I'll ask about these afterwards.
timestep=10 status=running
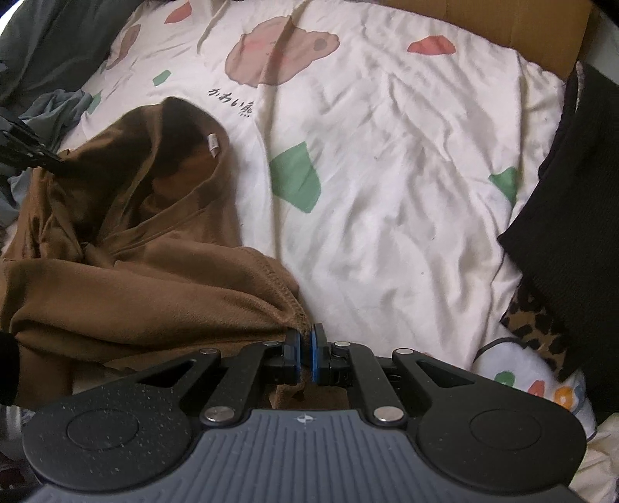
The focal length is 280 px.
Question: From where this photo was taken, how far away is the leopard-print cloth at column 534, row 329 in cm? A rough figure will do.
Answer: 15 centimetres

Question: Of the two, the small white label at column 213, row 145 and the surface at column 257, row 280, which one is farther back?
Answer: the small white label at column 213, row 145

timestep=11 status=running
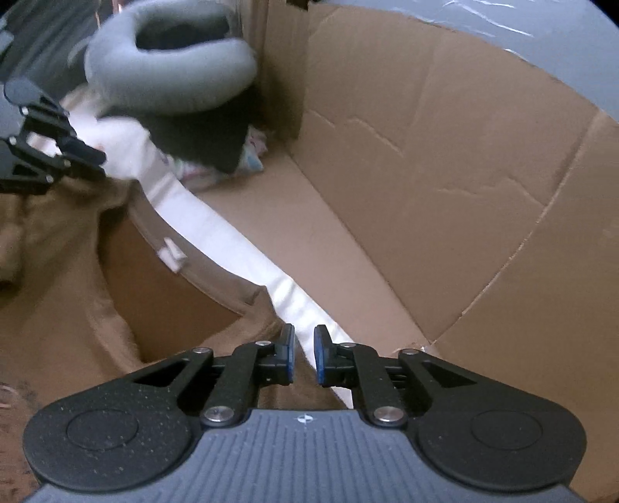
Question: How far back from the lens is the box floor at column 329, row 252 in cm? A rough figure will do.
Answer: 27 centimetres

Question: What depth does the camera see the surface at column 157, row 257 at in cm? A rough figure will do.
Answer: 21 centimetres

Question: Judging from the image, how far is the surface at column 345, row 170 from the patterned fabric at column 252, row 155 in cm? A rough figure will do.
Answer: 14 centimetres

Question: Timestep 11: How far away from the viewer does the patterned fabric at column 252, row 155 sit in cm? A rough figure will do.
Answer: 35 centimetres

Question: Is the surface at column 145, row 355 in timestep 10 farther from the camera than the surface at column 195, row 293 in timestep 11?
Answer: no

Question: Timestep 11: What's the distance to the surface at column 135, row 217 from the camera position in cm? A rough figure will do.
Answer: 23 centimetres

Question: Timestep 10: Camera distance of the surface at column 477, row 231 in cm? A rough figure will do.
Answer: 19 centimetres

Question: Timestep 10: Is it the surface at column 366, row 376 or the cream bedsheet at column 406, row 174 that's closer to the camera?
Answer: the surface at column 366, row 376

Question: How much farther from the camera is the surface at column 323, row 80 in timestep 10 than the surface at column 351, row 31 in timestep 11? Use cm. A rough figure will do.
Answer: 9 centimetres

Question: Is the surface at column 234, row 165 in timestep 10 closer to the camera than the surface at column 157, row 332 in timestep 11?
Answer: no

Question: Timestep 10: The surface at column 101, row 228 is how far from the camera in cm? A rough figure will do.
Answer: 25 centimetres

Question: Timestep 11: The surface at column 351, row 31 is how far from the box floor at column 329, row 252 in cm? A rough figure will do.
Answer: 21 centimetres

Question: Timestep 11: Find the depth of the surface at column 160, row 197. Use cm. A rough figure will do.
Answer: 26 centimetres

